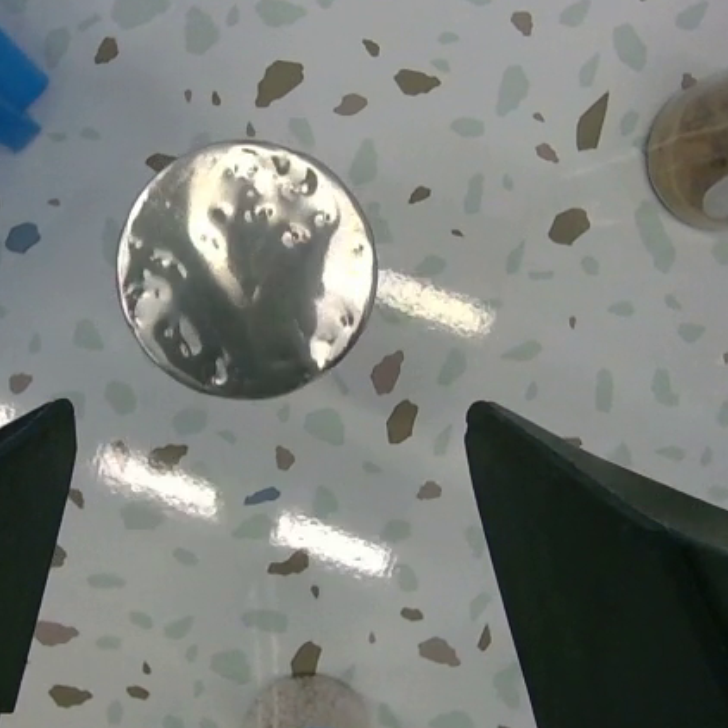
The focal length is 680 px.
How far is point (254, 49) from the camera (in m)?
0.286
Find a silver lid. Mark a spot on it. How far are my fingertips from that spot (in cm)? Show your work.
Where the fingertips would meet: at (269, 418), depth ≈ 14.9 cm
Silver lid: at (245, 256), depth ≈ 14.5 cm
Ahead = object depth - fingertip depth = 14.5 - 14.9 = -0.4 cm
Right of the fingertips ≈ -0.5 cm
Down from the fingertips ≈ -3.5 cm
Straight-line distance = sqrt(ahead^2 + right^2 + down^2) = sqrt((-0.4)^2 + (-0.5)^2 + (-3.5)^2) = 3.6 cm
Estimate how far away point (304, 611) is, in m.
0.307
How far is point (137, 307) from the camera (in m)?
0.146
